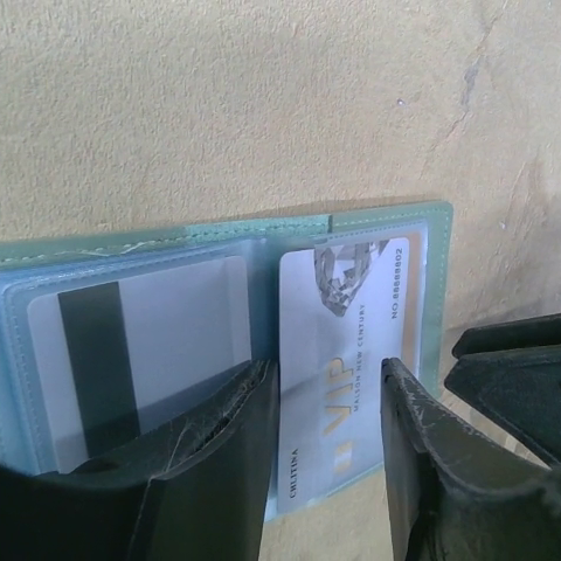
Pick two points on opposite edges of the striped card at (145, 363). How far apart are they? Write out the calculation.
Real span: about 5.3 cm
Opposite edges: (43, 385), (251, 341)
Apparent span = sqrt((251 - 43)^2 + (385 - 341)^2) = 213 px
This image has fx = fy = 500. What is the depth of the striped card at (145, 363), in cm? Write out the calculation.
Depth = focal length * real span / apparent span = 500 * 5.3 / 213 = 12.4 cm
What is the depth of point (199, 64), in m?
0.125
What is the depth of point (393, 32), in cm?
15.9
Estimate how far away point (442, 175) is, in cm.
18.9
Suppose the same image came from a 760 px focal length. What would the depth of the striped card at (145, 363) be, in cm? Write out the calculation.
Depth = focal length * real span / apparent span = 760 * 5.3 / 213 = 18.9 cm
